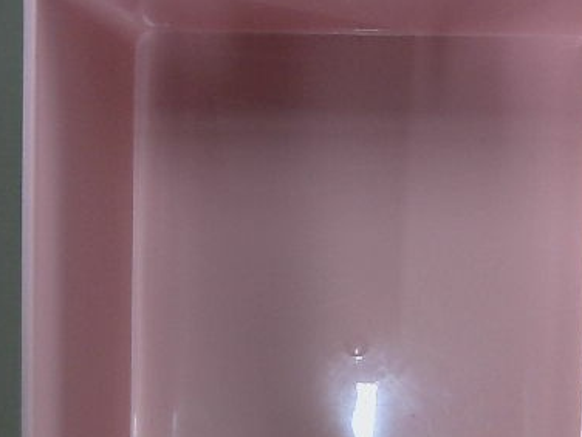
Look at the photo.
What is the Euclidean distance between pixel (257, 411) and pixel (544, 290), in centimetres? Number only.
15.4
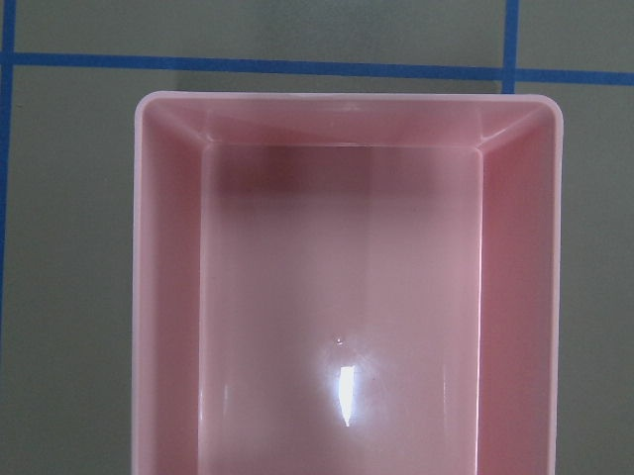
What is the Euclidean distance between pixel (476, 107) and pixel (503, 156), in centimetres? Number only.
7.1
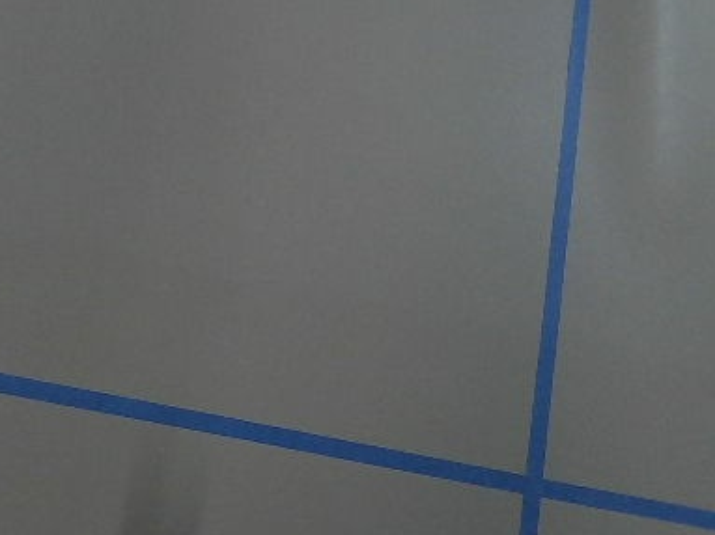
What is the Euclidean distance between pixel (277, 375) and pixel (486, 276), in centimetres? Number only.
13.5
